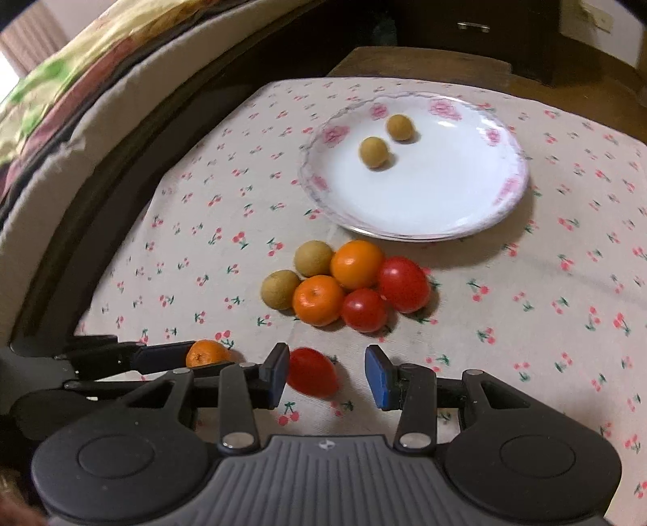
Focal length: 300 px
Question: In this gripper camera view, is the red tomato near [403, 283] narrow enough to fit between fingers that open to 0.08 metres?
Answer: Yep

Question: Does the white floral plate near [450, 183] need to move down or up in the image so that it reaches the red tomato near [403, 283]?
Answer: Down

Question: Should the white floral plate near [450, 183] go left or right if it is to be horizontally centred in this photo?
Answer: Left

